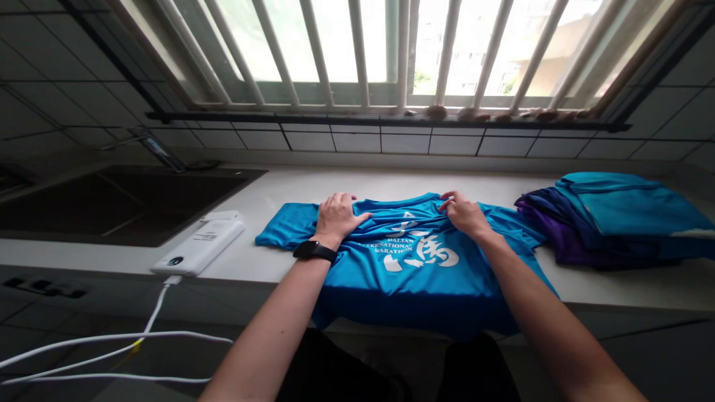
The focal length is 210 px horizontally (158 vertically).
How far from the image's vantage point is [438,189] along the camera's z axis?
0.601 m

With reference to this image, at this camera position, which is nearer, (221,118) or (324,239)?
(324,239)

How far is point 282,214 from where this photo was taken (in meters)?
0.519

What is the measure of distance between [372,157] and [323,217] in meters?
0.405

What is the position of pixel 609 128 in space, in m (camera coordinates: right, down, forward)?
(0.653, -0.257, 0.453)

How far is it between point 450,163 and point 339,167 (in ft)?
1.279

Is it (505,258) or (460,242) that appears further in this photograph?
(460,242)

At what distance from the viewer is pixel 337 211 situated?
1.299ft

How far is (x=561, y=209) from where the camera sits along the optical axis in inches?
13.18

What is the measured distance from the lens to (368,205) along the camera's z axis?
0.487 metres

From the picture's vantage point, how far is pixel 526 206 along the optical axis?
385 millimetres

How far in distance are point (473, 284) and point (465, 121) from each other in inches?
21.20

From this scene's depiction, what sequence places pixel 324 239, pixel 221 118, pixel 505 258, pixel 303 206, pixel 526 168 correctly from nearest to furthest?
pixel 505 258 → pixel 324 239 → pixel 303 206 → pixel 526 168 → pixel 221 118

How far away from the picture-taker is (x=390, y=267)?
0.339m

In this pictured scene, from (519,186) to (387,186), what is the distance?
1.314 ft

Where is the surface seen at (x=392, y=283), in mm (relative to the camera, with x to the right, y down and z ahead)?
(54, 173, 310)

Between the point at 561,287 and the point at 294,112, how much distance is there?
804 millimetres

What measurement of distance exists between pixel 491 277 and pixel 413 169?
0.531 metres

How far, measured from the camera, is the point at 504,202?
48.8 cm

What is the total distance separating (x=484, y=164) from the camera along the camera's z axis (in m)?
0.628

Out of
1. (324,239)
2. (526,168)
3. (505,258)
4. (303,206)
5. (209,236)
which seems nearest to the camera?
(505,258)

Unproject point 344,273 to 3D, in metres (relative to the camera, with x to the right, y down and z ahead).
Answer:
(-0.020, 0.160, 0.343)

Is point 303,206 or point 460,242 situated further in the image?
point 303,206
